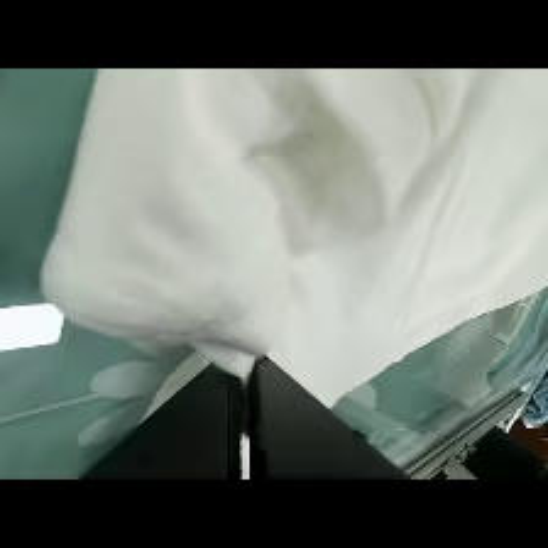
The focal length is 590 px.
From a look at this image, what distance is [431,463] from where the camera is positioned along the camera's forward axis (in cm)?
57.8

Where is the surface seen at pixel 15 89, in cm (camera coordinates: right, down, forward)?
(-4.9, -4.0, 12.0)

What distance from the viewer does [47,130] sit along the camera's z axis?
129 millimetres

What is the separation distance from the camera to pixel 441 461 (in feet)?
1.977

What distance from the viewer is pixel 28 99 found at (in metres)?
0.123

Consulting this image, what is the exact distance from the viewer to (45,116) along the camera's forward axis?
0.416 ft

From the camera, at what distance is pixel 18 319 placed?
0.490 feet

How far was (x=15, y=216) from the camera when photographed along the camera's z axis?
0.135m

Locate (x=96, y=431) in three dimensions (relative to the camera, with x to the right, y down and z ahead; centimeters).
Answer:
(-5.2, 4.8, 19.1)

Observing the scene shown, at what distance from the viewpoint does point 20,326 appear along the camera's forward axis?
151 millimetres

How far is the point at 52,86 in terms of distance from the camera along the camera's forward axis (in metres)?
0.125
